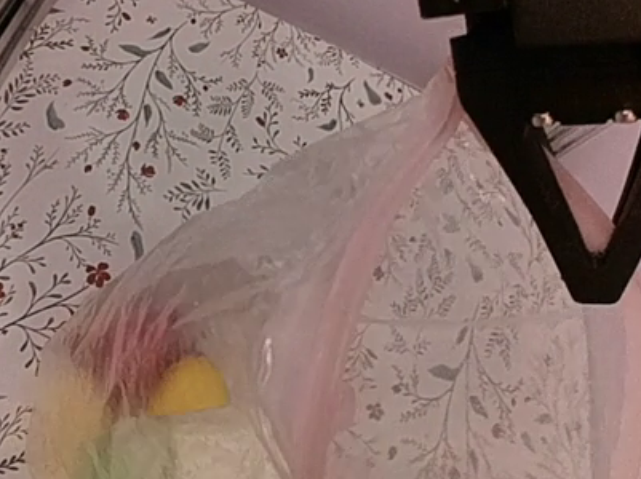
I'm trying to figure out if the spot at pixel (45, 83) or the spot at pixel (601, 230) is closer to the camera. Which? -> The spot at pixel (601, 230).
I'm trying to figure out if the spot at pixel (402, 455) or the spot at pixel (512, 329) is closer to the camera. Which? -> The spot at pixel (402, 455).
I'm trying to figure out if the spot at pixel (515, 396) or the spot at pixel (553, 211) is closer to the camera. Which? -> The spot at pixel (553, 211).
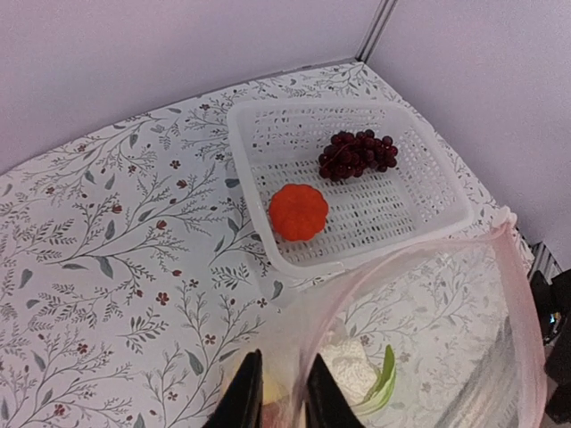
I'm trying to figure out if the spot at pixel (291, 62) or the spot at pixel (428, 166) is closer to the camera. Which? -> The spot at pixel (428, 166).
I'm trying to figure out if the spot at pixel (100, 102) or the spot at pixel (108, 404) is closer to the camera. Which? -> The spot at pixel (108, 404).
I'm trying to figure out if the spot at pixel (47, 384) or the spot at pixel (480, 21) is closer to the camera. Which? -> The spot at pixel (47, 384).
